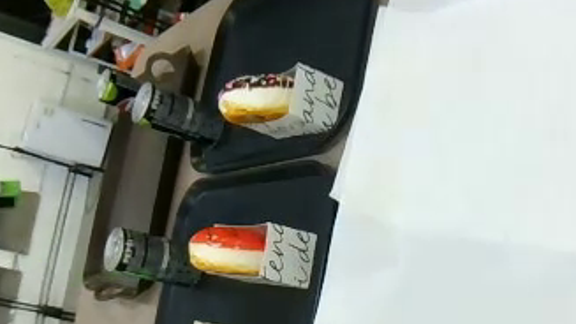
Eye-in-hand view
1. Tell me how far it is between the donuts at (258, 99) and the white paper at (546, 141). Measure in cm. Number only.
28.9
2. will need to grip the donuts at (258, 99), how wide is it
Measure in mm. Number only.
42
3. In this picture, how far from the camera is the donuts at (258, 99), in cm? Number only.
58.7
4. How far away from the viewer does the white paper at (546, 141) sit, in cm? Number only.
39.1
